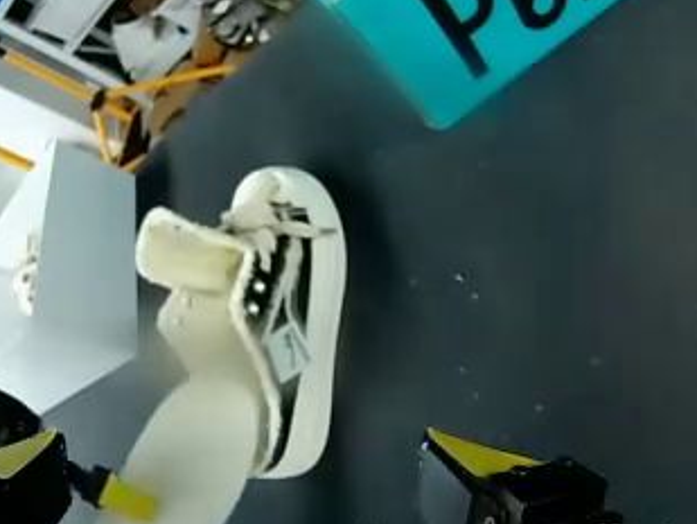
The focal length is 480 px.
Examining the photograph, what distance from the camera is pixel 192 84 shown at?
2088mm

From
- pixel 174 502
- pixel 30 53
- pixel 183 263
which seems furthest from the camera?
pixel 30 53

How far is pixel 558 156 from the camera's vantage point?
1.026 feet

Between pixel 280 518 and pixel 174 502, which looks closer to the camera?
pixel 174 502

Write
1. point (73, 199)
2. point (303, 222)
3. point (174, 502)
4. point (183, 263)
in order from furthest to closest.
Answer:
point (73, 199) > point (303, 222) > point (183, 263) > point (174, 502)

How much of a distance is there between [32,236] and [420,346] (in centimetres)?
65.2

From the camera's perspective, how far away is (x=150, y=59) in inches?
89.56

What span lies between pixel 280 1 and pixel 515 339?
1691 millimetres

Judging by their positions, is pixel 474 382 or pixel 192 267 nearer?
pixel 474 382

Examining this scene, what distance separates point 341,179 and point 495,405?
234 mm

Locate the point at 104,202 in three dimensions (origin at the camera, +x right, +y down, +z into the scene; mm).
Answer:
(-325, -84, 580)

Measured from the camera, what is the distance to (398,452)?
311 millimetres

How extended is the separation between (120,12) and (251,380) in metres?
2.621

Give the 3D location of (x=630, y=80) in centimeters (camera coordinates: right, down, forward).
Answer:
(21.7, -13.2, 29.2)

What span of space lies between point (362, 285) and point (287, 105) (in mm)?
239

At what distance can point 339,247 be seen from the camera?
15.12 inches

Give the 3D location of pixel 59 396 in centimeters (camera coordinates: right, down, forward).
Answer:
(-40.9, 19.7, 57.6)

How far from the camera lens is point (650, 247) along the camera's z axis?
0.851 ft

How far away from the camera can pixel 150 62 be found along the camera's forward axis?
228.0cm

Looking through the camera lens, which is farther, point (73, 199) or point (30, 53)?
point (30, 53)

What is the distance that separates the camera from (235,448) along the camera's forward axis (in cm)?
30.1

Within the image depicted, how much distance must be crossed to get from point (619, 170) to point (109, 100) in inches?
93.00

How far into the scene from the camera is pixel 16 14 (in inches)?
72.70
